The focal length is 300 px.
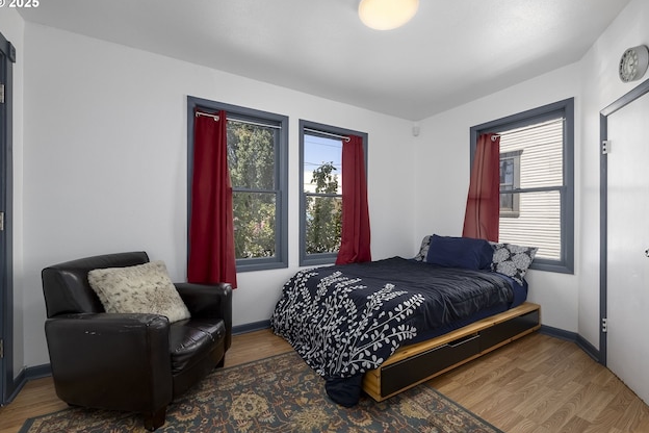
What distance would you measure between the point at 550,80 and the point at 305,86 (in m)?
2.51

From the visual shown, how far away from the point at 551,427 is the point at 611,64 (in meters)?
2.58

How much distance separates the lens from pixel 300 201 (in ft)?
11.2

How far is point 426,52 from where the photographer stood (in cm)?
260

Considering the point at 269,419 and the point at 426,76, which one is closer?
the point at 269,419

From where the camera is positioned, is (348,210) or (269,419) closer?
(269,419)

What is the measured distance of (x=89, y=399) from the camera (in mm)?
1688

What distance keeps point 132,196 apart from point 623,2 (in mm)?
3899

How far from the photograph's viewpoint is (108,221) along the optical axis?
2.42 meters

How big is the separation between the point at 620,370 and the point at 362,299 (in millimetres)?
1919

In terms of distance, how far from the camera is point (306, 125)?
137 inches

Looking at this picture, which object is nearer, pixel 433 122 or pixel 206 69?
pixel 206 69

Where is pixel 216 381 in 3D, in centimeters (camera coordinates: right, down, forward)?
(-76, 117, 212)

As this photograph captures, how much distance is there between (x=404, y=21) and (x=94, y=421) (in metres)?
3.09

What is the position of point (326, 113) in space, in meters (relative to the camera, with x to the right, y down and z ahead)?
(0.02, -1.24, 3.61)

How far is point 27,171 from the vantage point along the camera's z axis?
217cm

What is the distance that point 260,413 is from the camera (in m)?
1.80

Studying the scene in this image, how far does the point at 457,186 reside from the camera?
391cm

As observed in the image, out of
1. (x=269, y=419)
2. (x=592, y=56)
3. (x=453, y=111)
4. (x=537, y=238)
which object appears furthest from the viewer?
(x=453, y=111)

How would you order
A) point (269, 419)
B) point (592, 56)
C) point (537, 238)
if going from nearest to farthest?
1. point (269, 419)
2. point (592, 56)
3. point (537, 238)

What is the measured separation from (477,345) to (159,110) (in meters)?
3.36

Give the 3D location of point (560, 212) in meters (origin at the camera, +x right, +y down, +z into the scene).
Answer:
(2.41, -0.04, 3.06)

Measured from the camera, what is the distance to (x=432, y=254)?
3609mm
